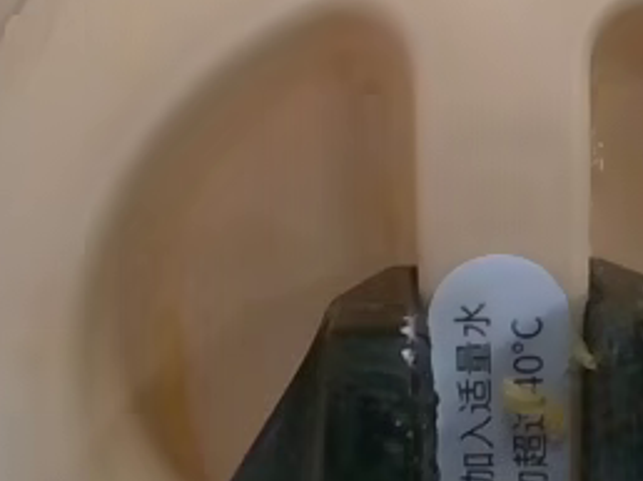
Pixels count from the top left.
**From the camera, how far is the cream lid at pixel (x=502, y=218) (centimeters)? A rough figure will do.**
Approximately 9 cm.

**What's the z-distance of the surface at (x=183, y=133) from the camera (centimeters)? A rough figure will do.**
10 cm.

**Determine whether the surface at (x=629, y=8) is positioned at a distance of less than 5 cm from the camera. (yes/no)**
No

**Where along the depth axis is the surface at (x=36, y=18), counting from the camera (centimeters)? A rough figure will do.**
I'd estimate 10 cm.

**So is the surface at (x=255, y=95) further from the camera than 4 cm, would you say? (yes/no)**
Yes

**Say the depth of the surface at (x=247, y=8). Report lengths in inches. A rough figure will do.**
Looks like 4 in.

